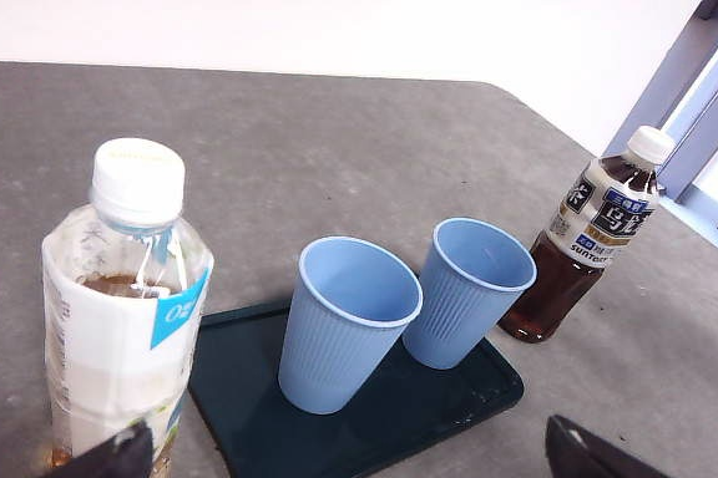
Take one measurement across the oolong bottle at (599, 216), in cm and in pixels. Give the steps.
Physical span: about 21.4 cm
Endpoints: (511, 334), (663, 132)
Span in the image = sqrt((663 - 511)^2 + (334 - 132)^2) = 253 px
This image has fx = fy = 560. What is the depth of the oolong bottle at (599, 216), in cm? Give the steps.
Distance from the camera = focal length * physical span / span in the image = 560 * 21.4 / 253 = 47.4 cm
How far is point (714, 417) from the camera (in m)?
0.56
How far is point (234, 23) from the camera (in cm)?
73.6
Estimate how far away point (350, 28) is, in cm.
84.9
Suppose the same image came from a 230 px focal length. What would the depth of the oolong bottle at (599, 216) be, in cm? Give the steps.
Distance from the camera = focal length * physical span / span in the image = 230 * 21.4 / 253 = 19.5 cm
